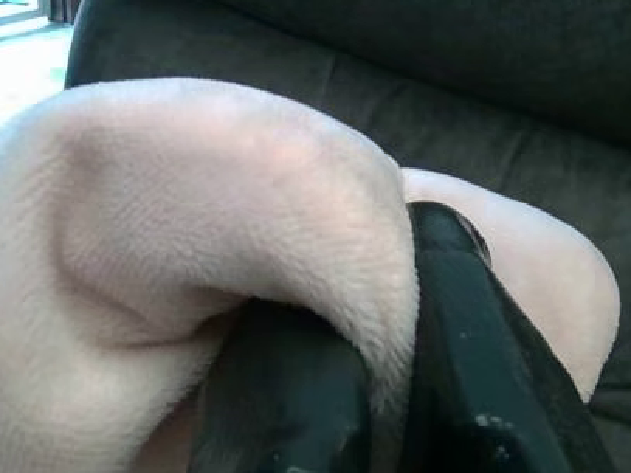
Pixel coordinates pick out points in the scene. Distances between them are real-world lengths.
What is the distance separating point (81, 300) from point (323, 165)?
0.03 metres

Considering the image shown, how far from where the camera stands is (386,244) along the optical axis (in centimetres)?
6.2

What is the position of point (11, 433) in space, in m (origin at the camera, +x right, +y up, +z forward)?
(-0.034, -0.022, 0.066)

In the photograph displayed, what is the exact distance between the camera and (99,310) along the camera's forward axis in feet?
0.21

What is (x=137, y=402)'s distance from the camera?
0.217 feet

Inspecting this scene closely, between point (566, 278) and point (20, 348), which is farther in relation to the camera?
point (566, 278)

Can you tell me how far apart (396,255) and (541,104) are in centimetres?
44.1

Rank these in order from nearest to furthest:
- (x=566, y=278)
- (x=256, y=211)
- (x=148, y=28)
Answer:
(x=256, y=211) → (x=566, y=278) → (x=148, y=28)

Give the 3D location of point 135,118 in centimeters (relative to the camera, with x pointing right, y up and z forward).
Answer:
(-1.9, 1.2, 6.5)

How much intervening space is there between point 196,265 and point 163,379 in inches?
0.59

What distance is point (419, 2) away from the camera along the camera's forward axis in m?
0.45

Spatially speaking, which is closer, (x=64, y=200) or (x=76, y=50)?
(x=64, y=200)

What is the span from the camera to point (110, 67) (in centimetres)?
54.8

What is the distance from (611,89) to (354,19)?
187 mm

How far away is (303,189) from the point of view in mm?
60

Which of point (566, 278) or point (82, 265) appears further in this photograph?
point (566, 278)

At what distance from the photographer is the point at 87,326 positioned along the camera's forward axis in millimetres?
66

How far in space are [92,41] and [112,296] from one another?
1.848 feet

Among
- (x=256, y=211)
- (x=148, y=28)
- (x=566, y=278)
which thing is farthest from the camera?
(x=148, y=28)

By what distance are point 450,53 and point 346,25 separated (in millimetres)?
82

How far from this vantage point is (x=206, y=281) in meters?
0.06

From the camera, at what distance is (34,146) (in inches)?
2.61

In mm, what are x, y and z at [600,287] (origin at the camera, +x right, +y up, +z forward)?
(47, -9, 107)
